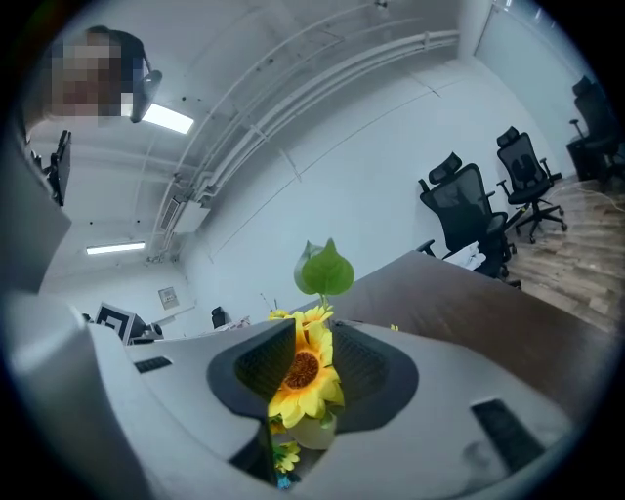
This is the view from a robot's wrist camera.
The spot at (435, 319) and the spot at (363, 191): which one is nearer to the camera?
the spot at (435, 319)
The spot at (324, 114) and the spot at (228, 285): which one is nearer to the camera?
the spot at (324, 114)
The spot at (211, 312) and the spot at (330, 189): which one is nearer to the camera?
the spot at (330, 189)
What depth does the camera see the spot at (279, 118) at?
1.49m
